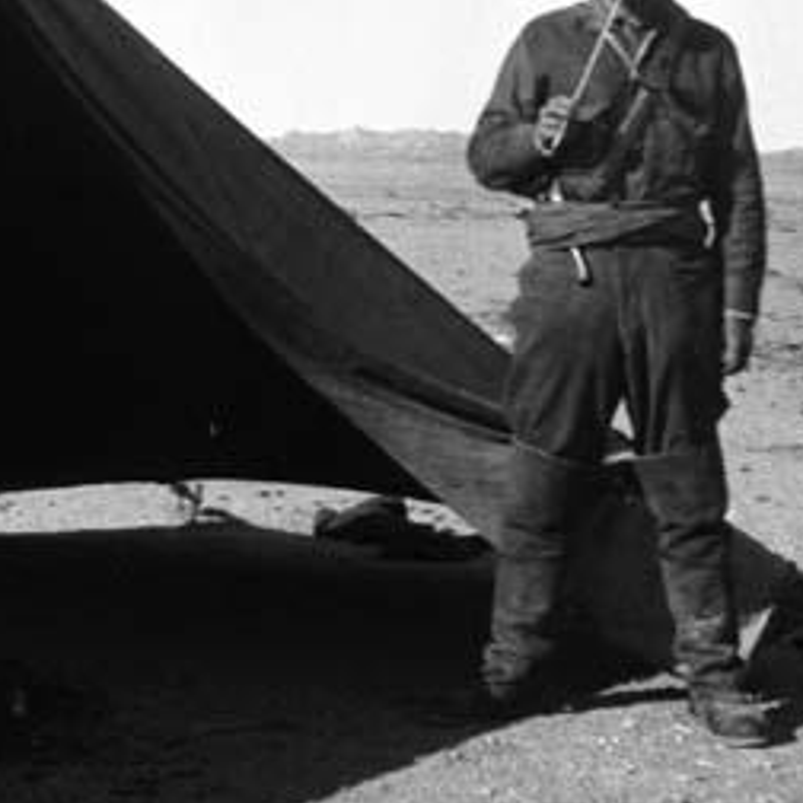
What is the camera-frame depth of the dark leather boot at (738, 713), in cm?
595.3
